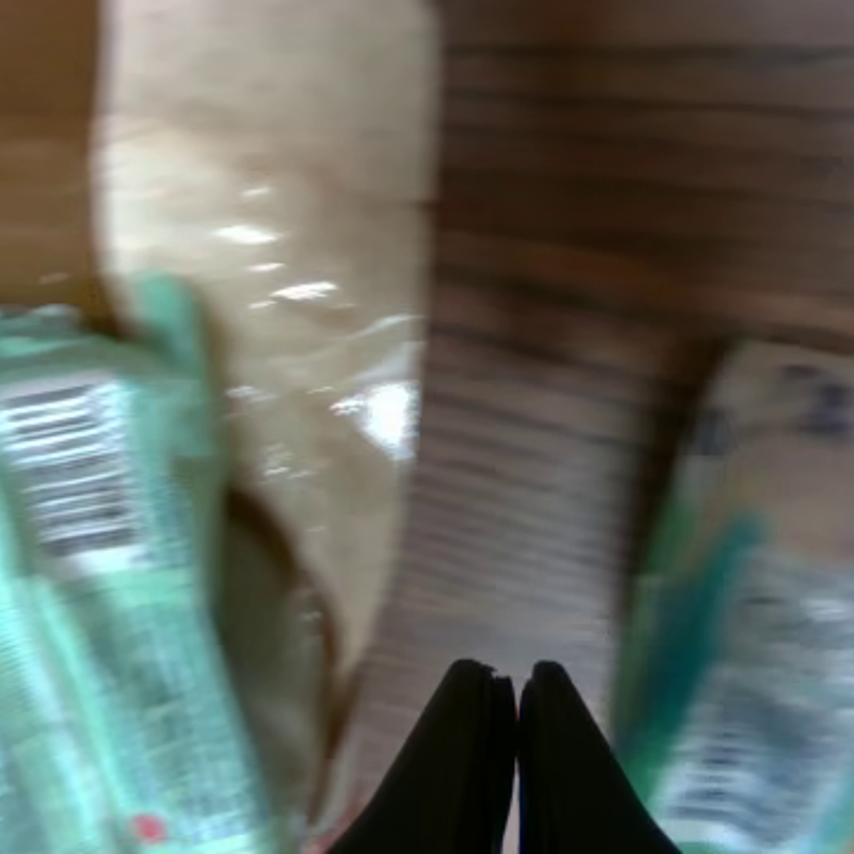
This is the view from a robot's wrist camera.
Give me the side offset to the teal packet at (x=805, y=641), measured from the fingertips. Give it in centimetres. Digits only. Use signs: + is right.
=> 2.9
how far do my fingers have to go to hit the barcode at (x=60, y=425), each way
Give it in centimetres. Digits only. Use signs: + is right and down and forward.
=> -5.8, -2.7, 2.1
